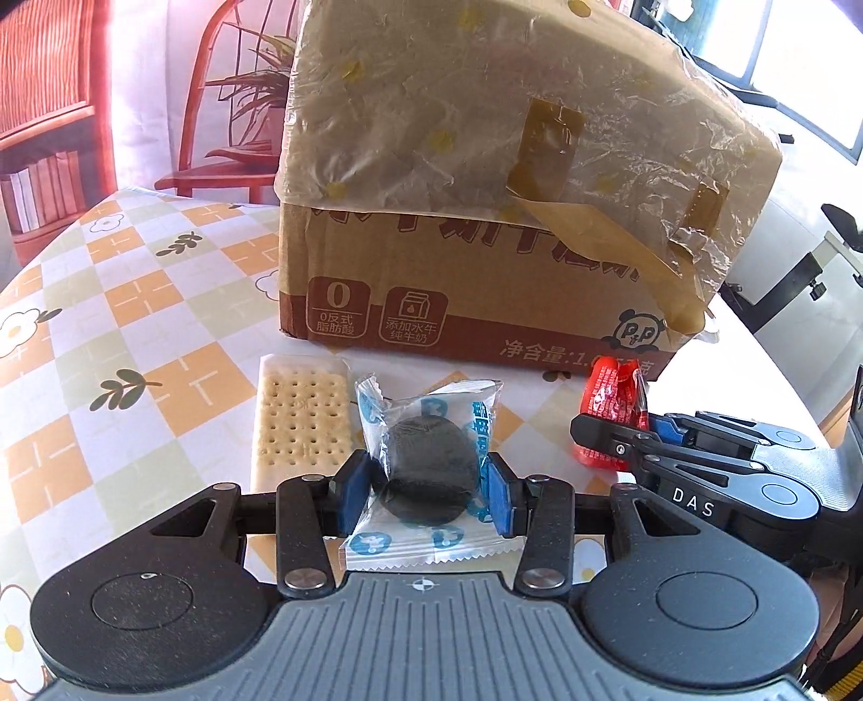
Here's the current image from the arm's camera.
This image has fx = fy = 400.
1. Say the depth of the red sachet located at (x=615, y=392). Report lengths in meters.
0.208 m
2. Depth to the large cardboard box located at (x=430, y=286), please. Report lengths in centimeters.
22.1 cm
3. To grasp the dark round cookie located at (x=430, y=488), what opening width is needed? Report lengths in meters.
0.033 m
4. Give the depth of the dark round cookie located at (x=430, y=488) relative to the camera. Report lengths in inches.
5.4 in
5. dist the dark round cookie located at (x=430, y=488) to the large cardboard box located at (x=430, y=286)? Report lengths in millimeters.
121 mm
